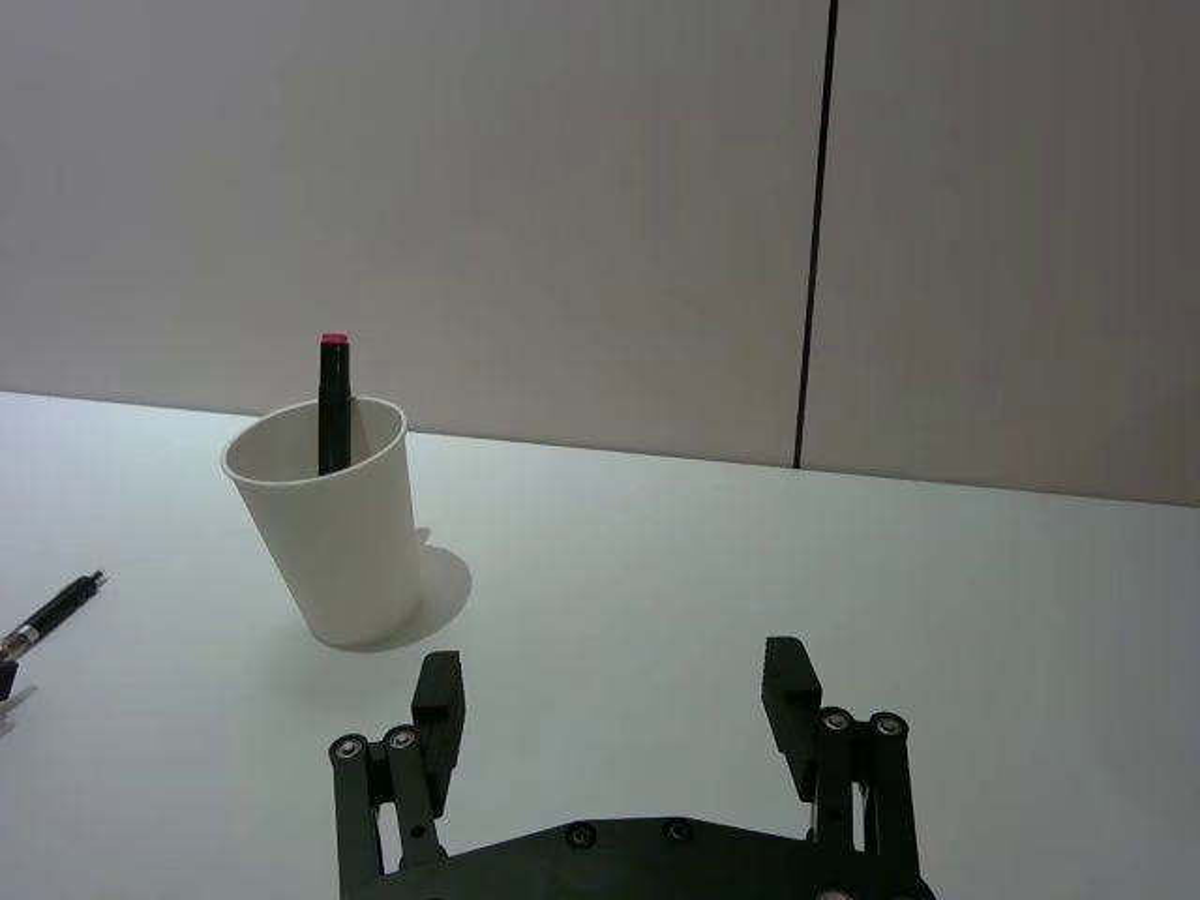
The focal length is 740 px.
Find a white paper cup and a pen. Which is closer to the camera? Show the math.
White paper cup: at (340, 533), depth ~ 35.1 cm
Pen: at (334, 345), depth ~ 39.3 cm
Comparison: 35.1 < 39.3
Closer to the camera: white paper cup
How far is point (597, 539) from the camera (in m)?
0.47
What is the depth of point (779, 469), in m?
0.53
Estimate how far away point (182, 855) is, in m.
0.30
